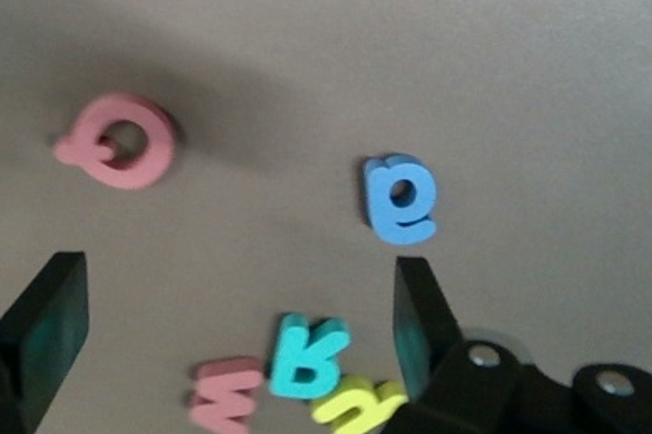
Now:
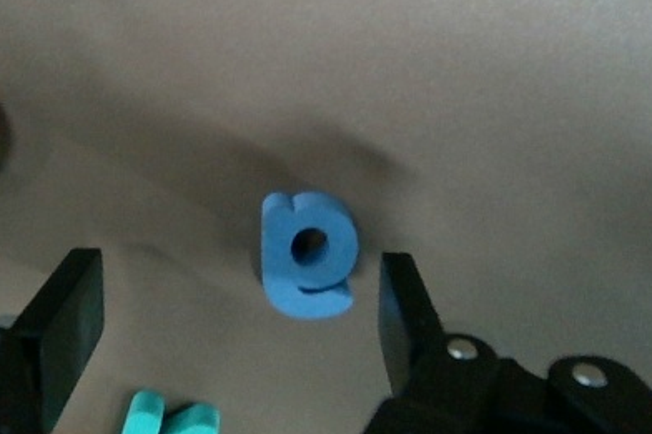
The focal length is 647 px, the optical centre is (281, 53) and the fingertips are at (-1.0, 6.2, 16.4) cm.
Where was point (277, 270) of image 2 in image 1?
[380, 212]
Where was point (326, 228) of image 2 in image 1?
[413, 178]
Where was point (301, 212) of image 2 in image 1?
[394, 169]
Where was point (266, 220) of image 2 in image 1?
[369, 177]
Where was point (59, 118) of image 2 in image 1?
[218, 126]
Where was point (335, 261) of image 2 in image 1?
[421, 202]
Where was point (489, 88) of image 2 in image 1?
[515, 67]
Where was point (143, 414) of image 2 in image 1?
[294, 329]
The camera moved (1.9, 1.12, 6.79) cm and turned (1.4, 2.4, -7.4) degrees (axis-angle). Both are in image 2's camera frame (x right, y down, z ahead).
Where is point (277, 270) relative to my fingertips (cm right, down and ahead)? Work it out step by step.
Same point in image 1: (380, 212)
Lens distortion: small
Without the rotation = (380, 212) rotated by (-1.4, -2.4, 7.4) degrees = (331, 238)
Shift in x = 331 - 277 = 54 px
Pixels from centre = 331 - 281 = 50 px
Depth = (focal length · move right - pixels from centre · move ahead) / shift = (647 · 1.9 - 50 · 6.79) / 54 = (1229.3 - 339.5) / 54 = 889.8 / 54 = 16.5 cm
Right of the camera = (x - centre x) · depth / focal length = (277 - 281) · 16.5 / 647 = -0.1 cm
Down from the camera = (y - centre y) · depth / focal length = (270 - 53) · 16.5 / 647 = 5.5 cm
Offset = (right, down, depth) - fingertips = (-0.1, 5.5, 16.5) - (-1.0, 6.2, 16.4) = (0.9, -0.7, 0.1) cm
Would closing now pinch that exact spot? yes
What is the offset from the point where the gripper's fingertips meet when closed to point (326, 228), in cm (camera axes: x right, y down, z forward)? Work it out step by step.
Same point in image 1: (413, 178)
Lens distortion: small
Without the rotation = (413, 178) rotated by (-1.4, -2.4, 7.4) degrees = (368, 208)
Shift in x = 368 - 326 = 42 px
Pixels from centre = 368 - 281 = 87 px
Depth = (focal length · move right - pixels from centre · move ahead) / shift = (647 · 1.9 - 87 · 6.79) / 42 = (1229.3 - 590.73) / 42 = 638.57 / 42 = 15.2 cm
Right of the camera = (x - centre x) · depth / focal length = (326 - 281) · 15.2 / 647 = 1.1 cm
Down from the camera = (y - centre y) · depth / focal length = (228 - 53) · 15.2 / 647 = 4.1 cm
Offset = (right, down, depth) - fingertips = (1.1, 4.1, 15.2) - (-1.0, 6.2, 16.4) = (2.1, -2.1, -1.2) cm
Would closing now pinch that exact spot? no
